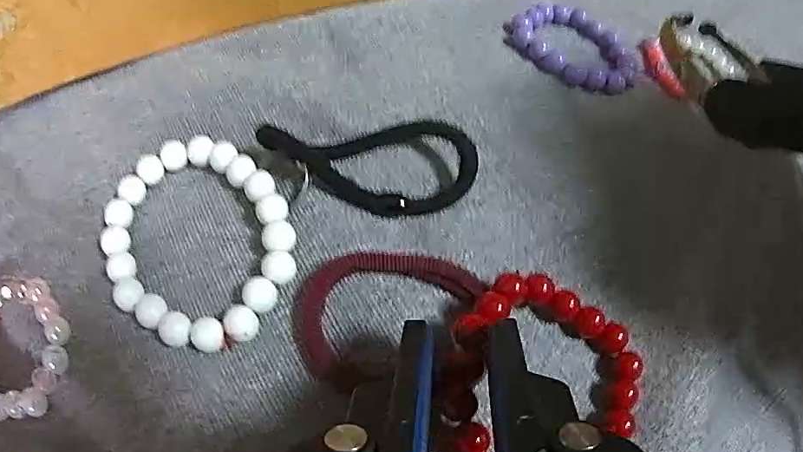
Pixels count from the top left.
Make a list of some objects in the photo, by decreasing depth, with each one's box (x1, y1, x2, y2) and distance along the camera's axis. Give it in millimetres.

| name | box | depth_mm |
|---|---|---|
| purple bead bracelet | [505, 2, 638, 95] | 217 |
| black cord loop | [256, 120, 478, 218] | 157 |
| white bead bracelet | [100, 135, 297, 354] | 132 |
| dark red hair tie | [293, 252, 488, 392] | 130 |

